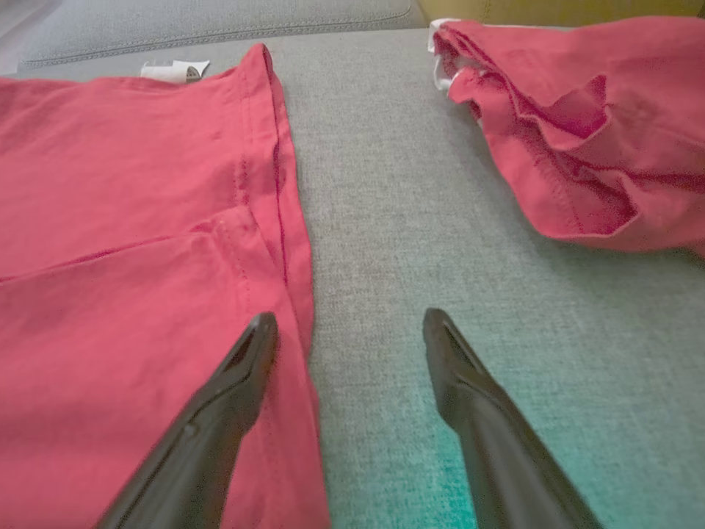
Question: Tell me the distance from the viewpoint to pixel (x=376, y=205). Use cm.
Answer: 15.2

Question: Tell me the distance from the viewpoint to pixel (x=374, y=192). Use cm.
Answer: 15.7

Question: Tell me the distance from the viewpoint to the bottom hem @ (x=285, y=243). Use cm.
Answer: 13.4

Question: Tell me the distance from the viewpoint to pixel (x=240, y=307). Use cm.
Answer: 11.3

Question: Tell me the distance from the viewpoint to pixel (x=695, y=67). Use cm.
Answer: 16.0

